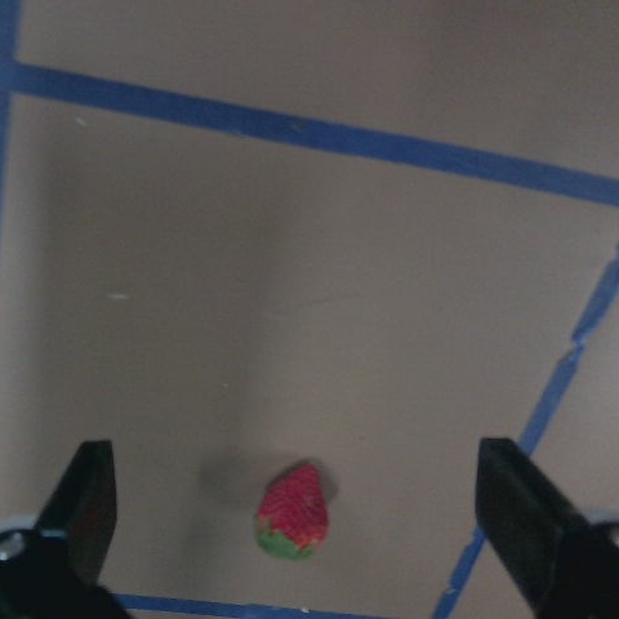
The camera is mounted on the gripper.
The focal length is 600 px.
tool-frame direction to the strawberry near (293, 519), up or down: Down.
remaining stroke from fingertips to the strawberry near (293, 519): 8.2 cm.
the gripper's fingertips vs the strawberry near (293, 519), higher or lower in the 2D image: Higher.
